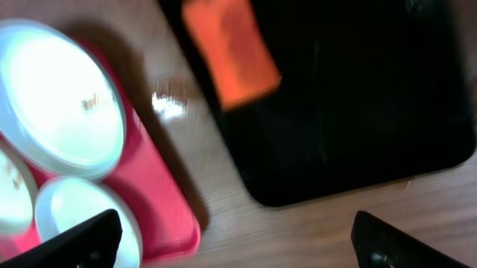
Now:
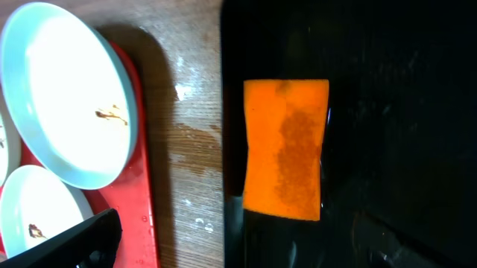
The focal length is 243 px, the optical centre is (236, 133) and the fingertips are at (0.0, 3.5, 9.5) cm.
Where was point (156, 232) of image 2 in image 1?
[176, 183]
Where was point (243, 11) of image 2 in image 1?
out of view
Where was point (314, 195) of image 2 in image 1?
[266, 62]
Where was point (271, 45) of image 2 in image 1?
out of view
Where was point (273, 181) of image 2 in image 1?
[234, 70]
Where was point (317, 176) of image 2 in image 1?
[262, 48]
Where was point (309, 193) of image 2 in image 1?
[262, 62]
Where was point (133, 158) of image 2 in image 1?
[129, 129]
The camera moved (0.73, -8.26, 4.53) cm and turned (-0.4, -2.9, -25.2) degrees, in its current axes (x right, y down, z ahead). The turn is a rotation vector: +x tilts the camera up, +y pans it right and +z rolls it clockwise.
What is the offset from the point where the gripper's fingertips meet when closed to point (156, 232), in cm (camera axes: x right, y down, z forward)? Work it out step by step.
Same point in image 1: (176, 183)
Lens distortion: small
With the camera's turn undone = (176, 183) rotated by (0.4, 2.9, 25.2) degrees = (174, 153)
Disparity in y = 153 − 232 = -79 px
Pixels from centre = 153 − 133 = 20 px
Depth = (focal length × move down − pixels from centre × move ahead) ÷ disparity = (243 × (-8.26) − 20 × 4.53) ÷ (-79) = (-2007.18 − 90.6) ÷ (-79) = -2097.78 ÷ (-79) = 26.6 cm
Right of the camera ≈ -8.8 cm
Down from the camera ≈ 11.0 cm
Offset = (right, down, depth) − fingertips = (-8.8, 11.0, 26.6) − (0.0, 3.5, 9.5) = (-8.8, 7.5, 17.1) cm
Would closing now pinch that exact spot? no
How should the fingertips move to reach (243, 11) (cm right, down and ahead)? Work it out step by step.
Same point in image 1: out of view, so can't triangulate
Estimated depth ≈ 16.1 cm
Right of the camera = (x − centre x) × depth ÷ focal length = (243 − 236) × 16.1 ÷ 243 = 0.5 cm
Down from the camera = (y − centre y) × depth ÷ focal length = (11 − 133) × 16.1 ÷ 243 = -8.1 cm
Offset = (right, down, depth) − fingertips = (0.5, -8.1, 16.1) − (0.0, 3.5, 9.5) = (0.5, -11.6, 6.6) cm
Would closing now pinch that exact spot? no
